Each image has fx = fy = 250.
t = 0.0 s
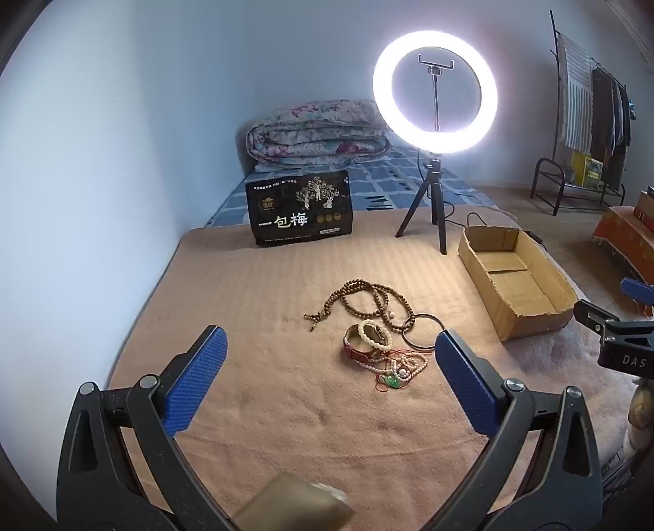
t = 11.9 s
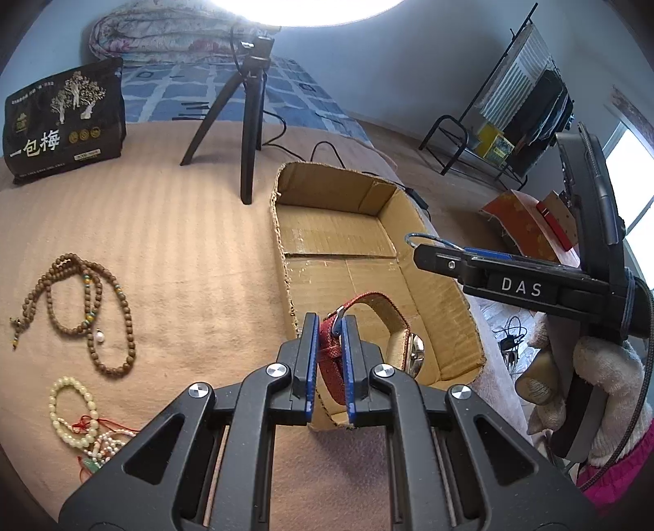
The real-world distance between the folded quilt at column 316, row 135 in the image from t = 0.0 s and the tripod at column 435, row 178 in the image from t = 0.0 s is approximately 81 centimeters.
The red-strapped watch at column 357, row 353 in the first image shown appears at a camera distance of 32 centimeters.
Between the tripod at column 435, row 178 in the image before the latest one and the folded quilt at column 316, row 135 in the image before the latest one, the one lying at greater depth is the folded quilt.
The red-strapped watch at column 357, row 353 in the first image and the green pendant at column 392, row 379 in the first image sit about 6 centimeters from each other.
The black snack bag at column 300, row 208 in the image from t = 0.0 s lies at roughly 56 centimeters from the camera.
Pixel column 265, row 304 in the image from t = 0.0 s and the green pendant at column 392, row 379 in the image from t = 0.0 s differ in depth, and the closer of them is the green pendant at column 392, row 379 in the image from t = 0.0 s.
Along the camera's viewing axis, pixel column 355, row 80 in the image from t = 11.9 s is 137 centimeters out.
